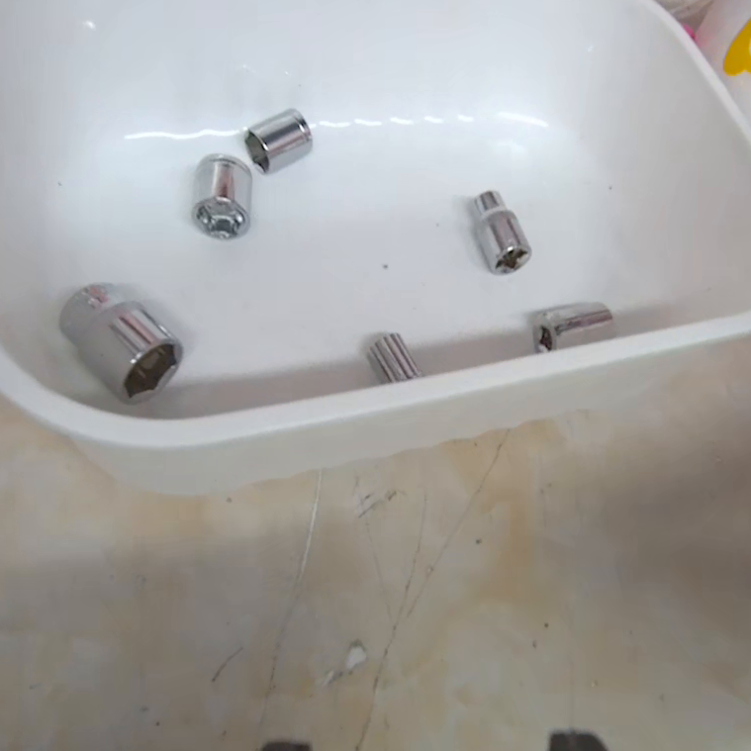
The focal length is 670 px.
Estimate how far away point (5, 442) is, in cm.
19.7
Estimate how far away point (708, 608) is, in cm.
22.3
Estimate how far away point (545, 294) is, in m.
0.265
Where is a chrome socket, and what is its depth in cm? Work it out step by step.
Location: (130, 348)
Edges: (89, 370), (148, 310)
Size in the image = √((148 − 89)² + (370 − 310)²) = 84 px
True size ≈ 2.3 cm
Distance from the camera = focal length × true size / size in the image = 670 × 2.3 / 84 = 18.3 cm
